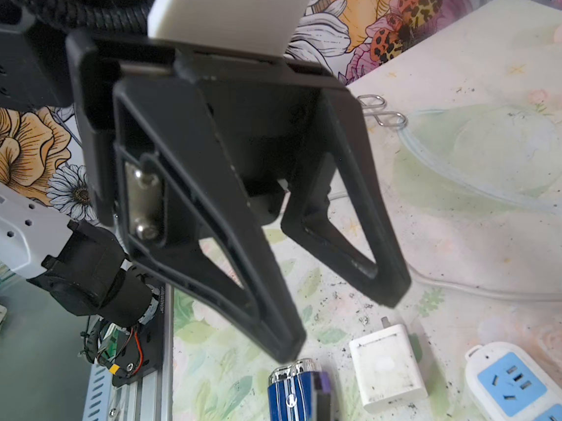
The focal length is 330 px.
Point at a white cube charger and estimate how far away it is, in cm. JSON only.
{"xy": [391, 385], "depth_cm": 27.7}
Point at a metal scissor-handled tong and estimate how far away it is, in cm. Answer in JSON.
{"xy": [387, 119], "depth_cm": 53.2}
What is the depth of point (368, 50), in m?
0.653
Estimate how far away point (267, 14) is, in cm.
11.8
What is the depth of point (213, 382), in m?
0.382
